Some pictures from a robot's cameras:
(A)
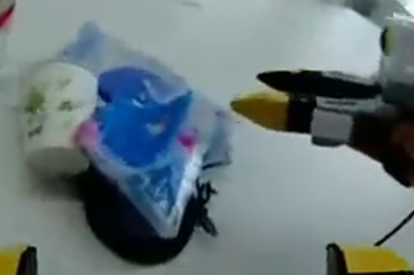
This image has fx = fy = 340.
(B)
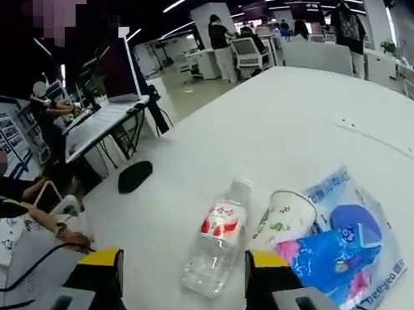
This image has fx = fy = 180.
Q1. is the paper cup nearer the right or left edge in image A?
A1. Left

